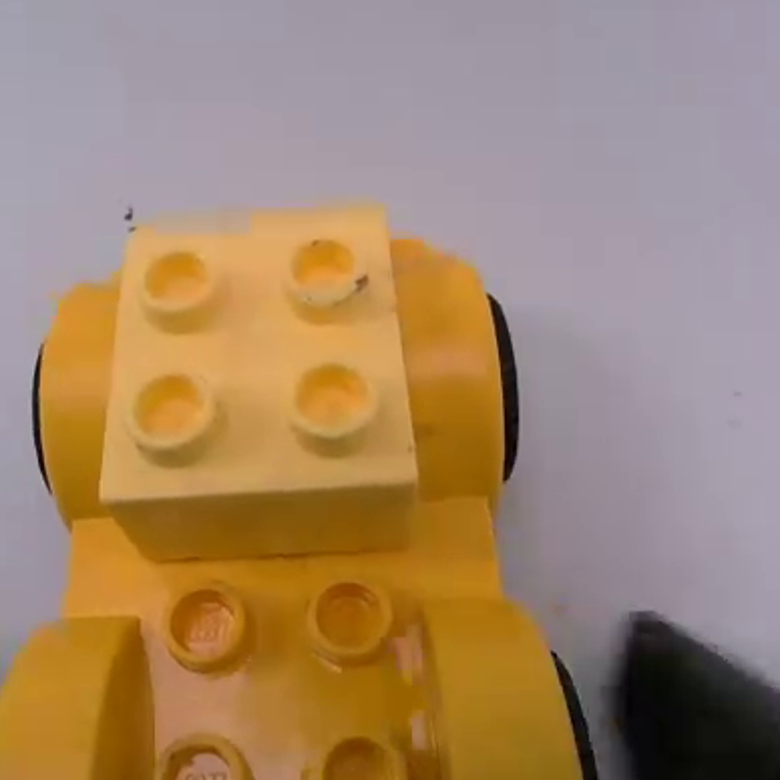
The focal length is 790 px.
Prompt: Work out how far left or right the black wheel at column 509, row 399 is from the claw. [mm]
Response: About 27 mm to the right.

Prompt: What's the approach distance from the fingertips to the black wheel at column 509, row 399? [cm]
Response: About 1.6 cm along the axis.

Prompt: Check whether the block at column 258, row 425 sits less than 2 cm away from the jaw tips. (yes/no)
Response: no

